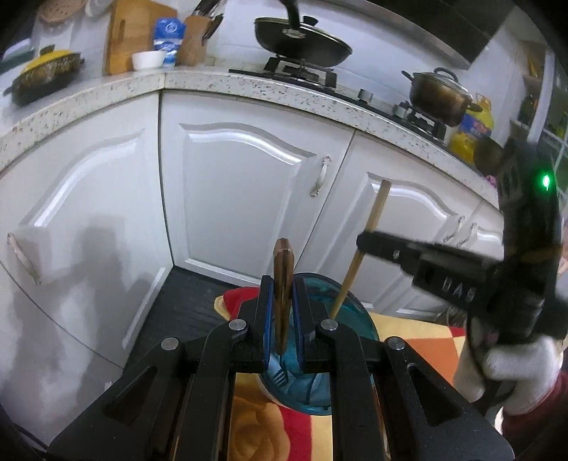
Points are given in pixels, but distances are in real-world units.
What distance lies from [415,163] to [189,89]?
0.53 metres

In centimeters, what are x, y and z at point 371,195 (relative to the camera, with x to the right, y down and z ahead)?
(21.8, -8.9, 49.5)

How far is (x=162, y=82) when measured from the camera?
1.104ft

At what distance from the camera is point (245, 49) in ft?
2.30

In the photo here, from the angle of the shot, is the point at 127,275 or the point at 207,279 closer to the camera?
the point at 127,275

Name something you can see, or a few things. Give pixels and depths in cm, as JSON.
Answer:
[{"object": "dark wooden handle", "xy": [283, 284], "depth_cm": 11.4}, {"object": "patterned cloth", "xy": [419, 337], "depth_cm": 31.2}]

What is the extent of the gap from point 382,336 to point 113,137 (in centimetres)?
59.9

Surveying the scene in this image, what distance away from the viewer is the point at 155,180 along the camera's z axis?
51.8 cm

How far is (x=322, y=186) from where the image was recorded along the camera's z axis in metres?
0.50

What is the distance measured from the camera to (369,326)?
18.8 cm

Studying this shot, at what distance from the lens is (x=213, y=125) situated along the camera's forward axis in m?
0.43

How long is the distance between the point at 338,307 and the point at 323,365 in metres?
0.14

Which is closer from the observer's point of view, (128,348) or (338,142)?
(338,142)

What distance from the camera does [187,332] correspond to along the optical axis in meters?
0.68

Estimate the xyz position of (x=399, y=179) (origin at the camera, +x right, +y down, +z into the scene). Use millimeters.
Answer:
(280, -124, 453)

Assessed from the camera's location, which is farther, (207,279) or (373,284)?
(207,279)

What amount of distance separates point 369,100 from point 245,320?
0.55m

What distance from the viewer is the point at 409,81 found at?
680 millimetres
